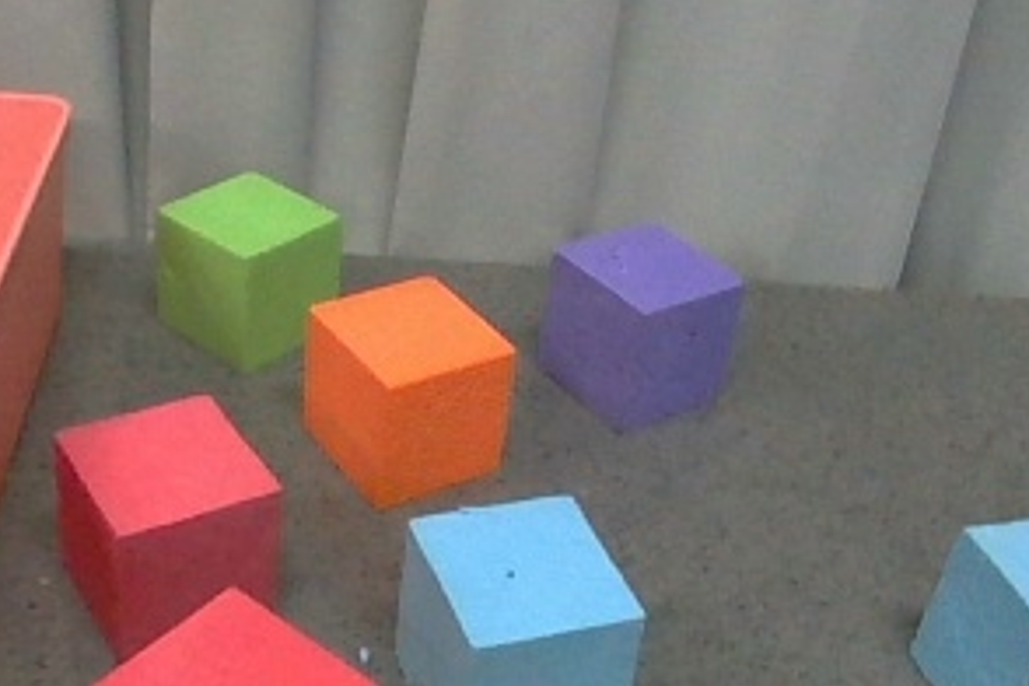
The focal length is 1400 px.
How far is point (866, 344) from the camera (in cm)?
68.3
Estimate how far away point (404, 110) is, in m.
0.696
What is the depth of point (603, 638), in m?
0.418
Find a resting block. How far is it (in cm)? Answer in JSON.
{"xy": [169, 505], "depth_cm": 45.6}
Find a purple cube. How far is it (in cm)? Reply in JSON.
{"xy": [638, 330], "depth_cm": 57.9}
